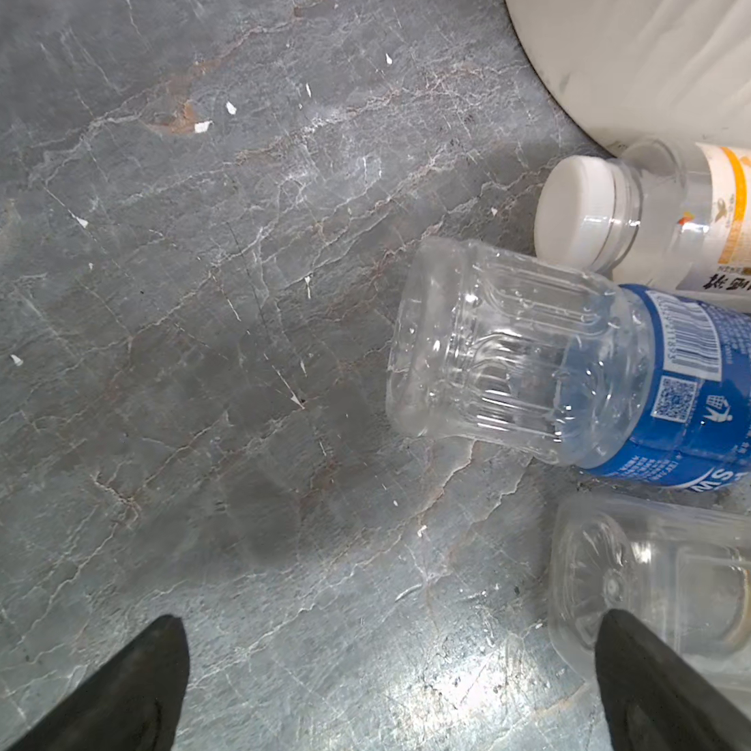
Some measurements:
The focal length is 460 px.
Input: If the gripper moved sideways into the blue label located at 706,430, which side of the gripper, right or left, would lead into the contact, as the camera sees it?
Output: right
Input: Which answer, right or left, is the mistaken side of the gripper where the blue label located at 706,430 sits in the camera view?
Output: left
